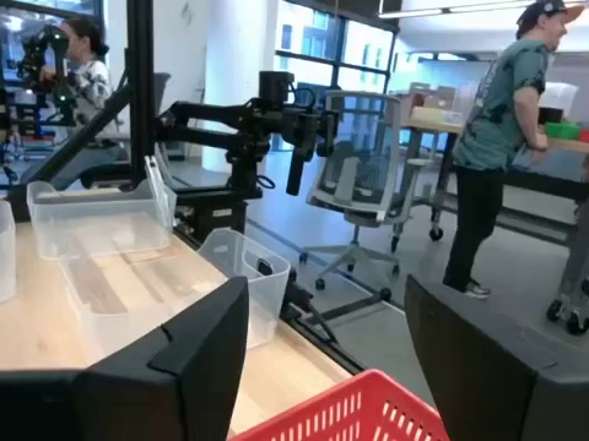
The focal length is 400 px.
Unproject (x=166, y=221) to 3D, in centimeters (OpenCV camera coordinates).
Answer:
(-22.8, 0.1, 70.3)

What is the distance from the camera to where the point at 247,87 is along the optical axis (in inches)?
172.29

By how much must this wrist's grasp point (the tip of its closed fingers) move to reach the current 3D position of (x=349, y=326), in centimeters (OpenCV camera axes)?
(27.2, 52.8, 193.8)

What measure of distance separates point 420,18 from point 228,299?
4789 millimetres

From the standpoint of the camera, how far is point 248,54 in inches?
168.90

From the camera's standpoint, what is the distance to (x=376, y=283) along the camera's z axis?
254.6 centimetres

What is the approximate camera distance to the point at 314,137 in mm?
903

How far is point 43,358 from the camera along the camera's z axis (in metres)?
0.354

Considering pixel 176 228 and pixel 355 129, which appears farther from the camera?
pixel 355 129

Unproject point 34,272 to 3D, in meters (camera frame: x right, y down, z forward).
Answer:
(-0.333, 0.067, 0.501)

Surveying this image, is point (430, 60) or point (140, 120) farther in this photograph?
point (430, 60)

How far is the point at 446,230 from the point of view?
3.597 metres

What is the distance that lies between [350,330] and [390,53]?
3.487 m

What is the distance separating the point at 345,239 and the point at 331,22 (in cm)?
262.7

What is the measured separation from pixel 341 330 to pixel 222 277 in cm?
158.2

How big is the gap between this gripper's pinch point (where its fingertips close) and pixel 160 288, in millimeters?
431

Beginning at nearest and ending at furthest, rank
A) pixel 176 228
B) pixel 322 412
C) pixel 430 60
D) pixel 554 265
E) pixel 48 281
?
pixel 322 412 < pixel 48 281 < pixel 176 228 < pixel 554 265 < pixel 430 60

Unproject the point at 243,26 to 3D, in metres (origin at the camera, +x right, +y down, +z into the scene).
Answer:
(-0.543, -2.068, 4.221)

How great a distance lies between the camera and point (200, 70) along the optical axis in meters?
4.369

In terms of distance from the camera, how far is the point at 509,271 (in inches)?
112.70

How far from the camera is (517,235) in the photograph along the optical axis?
3702 millimetres

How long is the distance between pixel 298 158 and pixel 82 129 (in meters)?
0.445

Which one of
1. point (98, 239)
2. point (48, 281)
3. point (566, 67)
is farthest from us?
point (566, 67)

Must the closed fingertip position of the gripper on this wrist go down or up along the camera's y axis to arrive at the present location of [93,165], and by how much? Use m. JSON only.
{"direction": "up", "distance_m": 0.125}

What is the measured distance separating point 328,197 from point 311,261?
0.620 metres

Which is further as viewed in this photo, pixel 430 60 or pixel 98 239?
pixel 430 60

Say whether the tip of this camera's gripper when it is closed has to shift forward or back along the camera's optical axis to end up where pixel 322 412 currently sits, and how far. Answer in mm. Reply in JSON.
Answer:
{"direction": "forward", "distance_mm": 153}
